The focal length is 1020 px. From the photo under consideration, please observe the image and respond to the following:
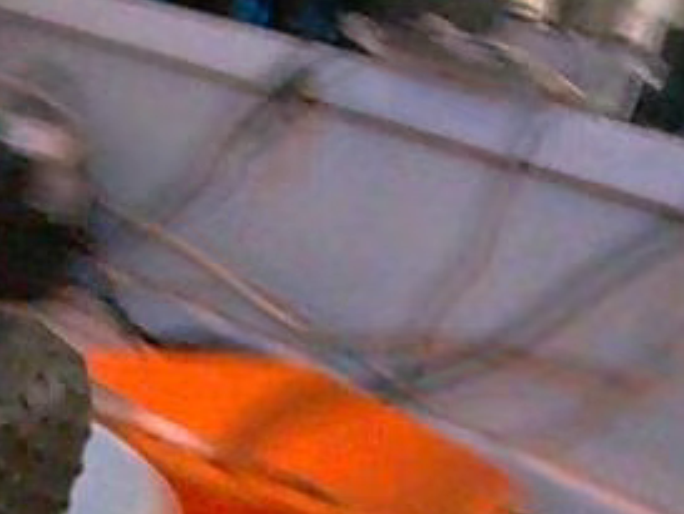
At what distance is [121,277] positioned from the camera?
2.446 ft

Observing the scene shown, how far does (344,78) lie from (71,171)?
0.221 metres

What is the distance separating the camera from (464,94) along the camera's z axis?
23.39 inches

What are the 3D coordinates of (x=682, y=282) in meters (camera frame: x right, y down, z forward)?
(0.179, 0.013, 0.529)

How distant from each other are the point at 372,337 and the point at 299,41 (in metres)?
0.202

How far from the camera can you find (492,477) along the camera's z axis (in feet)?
1.479

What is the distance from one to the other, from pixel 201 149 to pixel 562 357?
0.997ft

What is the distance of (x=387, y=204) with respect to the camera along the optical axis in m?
0.630

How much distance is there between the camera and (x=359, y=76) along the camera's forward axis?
2.083ft

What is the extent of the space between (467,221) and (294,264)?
12.8 centimetres

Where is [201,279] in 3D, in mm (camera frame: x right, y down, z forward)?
(-99, 16, 712)

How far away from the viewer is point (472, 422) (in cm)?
60.2

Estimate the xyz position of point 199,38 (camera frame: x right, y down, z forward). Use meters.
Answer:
(-0.101, -0.154, 0.720)

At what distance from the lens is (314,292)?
0.657m

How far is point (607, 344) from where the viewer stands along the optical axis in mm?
550

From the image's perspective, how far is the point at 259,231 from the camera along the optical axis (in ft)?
2.254
